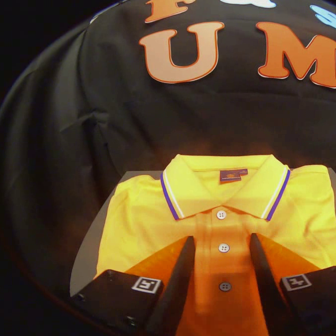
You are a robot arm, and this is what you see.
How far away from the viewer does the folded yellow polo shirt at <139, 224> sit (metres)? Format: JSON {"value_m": 0.181}
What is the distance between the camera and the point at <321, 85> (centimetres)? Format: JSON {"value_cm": 32.1}
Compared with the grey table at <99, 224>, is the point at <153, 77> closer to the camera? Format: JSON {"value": false}
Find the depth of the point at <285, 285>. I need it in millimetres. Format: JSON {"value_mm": 38}
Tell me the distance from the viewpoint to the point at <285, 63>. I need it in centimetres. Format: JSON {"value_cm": 33.3}
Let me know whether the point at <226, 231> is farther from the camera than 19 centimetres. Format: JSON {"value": false}
